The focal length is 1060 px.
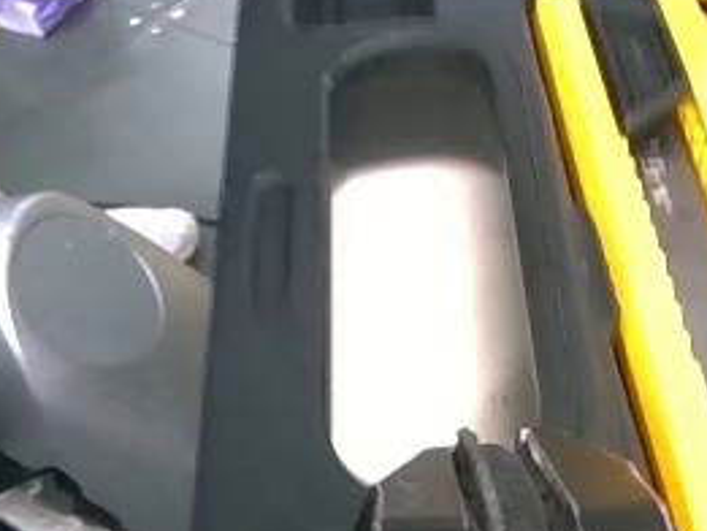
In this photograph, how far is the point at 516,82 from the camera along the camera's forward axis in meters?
0.173

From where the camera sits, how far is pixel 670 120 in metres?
0.172

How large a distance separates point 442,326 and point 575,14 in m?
0.062

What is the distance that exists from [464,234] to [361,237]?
1.7cm

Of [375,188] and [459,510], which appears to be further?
[375,188]

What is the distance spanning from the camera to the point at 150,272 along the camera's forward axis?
0.368m

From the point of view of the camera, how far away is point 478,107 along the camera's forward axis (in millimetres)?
182

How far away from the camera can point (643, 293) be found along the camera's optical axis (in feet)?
0.476

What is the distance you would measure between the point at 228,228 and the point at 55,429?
19.8 cm

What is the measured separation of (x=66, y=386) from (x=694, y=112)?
0.223 metres

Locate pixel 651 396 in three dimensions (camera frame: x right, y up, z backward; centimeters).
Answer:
(3.9, -1.7, -13.5)

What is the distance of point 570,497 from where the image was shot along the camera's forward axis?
75mm

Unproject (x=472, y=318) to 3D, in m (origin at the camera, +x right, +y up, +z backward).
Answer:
(0.018, -0.008, -0.163)

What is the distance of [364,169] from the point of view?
0.185 m

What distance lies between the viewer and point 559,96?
17.5 cm

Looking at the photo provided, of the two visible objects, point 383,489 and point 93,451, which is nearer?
point 383,489

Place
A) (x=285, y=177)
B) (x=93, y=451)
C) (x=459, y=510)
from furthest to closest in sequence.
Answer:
(x=93, y=451)
(x=285, y=177)
(x=459, y=510)

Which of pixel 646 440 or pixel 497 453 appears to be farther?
pixel 646 440

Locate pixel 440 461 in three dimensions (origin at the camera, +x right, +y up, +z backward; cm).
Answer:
(0.7, -1.6, -8.5)

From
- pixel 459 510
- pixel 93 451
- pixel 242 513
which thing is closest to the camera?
pixel 459 510

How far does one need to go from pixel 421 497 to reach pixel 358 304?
92mm

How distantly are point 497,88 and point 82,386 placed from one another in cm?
20.3

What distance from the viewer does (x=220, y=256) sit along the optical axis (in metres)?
0.152
